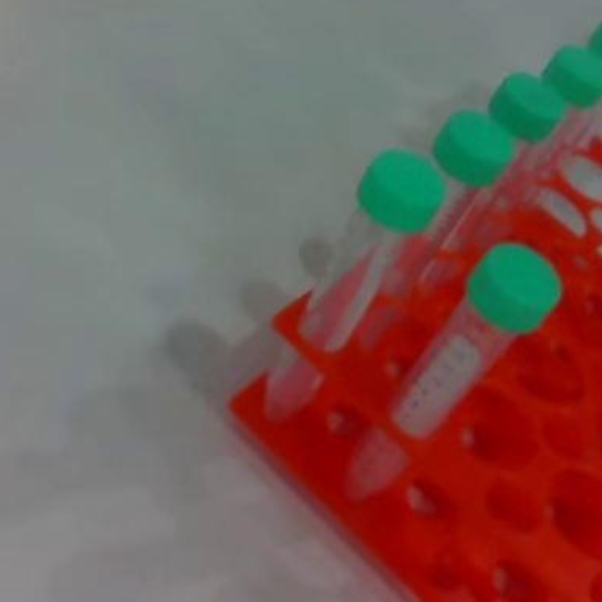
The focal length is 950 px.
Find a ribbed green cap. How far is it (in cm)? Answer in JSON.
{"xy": [513, 288], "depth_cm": 21.4}
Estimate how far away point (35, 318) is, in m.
0.303
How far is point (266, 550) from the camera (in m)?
0.278
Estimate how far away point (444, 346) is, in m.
0.239
